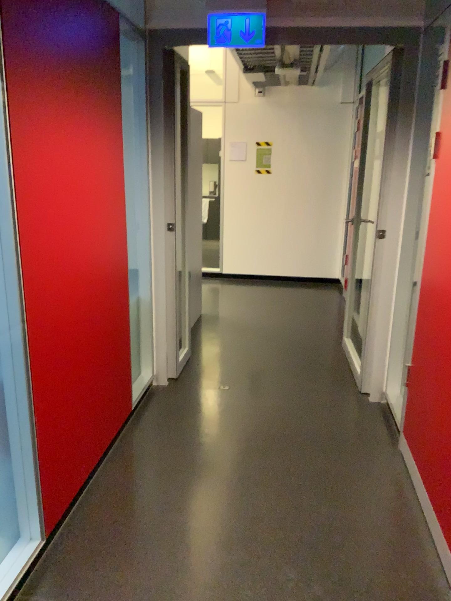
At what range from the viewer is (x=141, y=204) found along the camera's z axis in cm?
293

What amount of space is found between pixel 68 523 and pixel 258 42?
2.63 meters

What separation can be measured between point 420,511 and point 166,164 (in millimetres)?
2320

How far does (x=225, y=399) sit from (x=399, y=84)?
2134mm

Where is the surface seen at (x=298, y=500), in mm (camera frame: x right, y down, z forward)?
(332, 930, 2266)

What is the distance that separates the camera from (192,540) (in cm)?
201

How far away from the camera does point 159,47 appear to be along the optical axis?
2.92m

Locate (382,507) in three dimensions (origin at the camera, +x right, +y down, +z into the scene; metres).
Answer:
(0.70, 0.95, 2.23)

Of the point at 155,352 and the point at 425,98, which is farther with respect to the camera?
the point at 155,352

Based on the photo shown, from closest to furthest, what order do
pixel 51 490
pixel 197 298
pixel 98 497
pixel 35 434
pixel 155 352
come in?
pixel 35 434 < pixel 51 490 < pixel 98 497 < pixel 155 352 < pixel 197 298

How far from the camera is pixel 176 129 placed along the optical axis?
3.15m

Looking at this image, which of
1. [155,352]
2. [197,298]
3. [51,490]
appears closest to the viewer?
[51,490]

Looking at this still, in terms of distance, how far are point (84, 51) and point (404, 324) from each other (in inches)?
82.3

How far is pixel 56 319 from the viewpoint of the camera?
1888 millimetres

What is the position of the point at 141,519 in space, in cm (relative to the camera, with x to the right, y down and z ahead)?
(-35, 95, 212)

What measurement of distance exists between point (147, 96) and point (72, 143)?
1.13m

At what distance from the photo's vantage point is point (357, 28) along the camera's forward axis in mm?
2717

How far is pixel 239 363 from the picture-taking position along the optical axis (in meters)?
3.78

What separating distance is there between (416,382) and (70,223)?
1.73 m

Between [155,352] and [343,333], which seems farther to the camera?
[343,333]

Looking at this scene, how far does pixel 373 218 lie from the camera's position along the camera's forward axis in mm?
3113

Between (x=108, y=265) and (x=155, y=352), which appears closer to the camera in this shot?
(x=108, y=265)

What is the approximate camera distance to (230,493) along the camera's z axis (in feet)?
7.56
